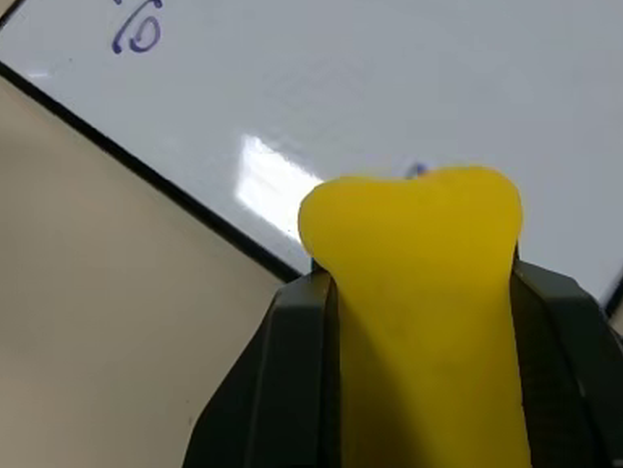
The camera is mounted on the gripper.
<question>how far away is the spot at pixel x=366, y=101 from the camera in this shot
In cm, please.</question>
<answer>23.2 centimetres.</answer>
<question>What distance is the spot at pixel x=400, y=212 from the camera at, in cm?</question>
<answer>9.7 centimetres.</answer>
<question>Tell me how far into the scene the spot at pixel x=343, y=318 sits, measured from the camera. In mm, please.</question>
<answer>93 millimetres.</answer>
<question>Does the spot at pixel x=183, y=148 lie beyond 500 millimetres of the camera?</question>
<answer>No.</answer>
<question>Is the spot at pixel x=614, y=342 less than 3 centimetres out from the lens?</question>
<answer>No.</answer>
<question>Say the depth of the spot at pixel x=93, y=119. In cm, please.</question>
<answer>26.7 centimetres.</answer>
